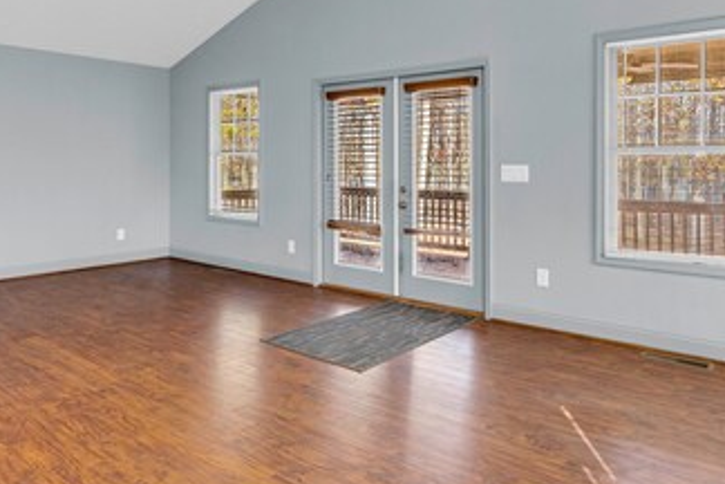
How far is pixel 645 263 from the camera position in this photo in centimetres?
412

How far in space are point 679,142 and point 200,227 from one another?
17.2ft

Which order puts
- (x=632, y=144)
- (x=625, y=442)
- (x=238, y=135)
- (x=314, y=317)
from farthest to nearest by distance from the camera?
(x=238, y=135) → (x=314, y=317) → (x=632, y=144) → (x=625, y=442)

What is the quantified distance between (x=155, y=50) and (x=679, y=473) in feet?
21.1

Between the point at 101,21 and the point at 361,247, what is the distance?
3509mm

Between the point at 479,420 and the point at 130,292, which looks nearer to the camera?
the point at 479,420

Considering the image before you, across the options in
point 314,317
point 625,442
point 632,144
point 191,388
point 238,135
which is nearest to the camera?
point 625,442

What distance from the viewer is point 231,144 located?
6.93m

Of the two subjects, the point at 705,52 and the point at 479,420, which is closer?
the point at 479,420

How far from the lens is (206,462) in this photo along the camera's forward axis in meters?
2.70

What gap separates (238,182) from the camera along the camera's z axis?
271 inches

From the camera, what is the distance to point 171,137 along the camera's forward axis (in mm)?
7519

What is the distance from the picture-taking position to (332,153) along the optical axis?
5.90 meters

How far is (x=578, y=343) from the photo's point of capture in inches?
171

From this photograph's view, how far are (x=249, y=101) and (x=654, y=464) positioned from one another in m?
5.28

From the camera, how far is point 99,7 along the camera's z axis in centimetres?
562

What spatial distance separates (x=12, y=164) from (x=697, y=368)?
6359mm

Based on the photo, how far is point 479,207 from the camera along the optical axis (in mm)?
4898

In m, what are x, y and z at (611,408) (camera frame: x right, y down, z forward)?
(1.28, 0.83, 3.28)

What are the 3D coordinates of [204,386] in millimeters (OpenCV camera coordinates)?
(-899, 791, 3541)

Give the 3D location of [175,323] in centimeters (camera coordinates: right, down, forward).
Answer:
(-147, 61, 481)

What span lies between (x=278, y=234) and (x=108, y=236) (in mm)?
2217

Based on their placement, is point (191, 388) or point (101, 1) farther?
point (101, 1)
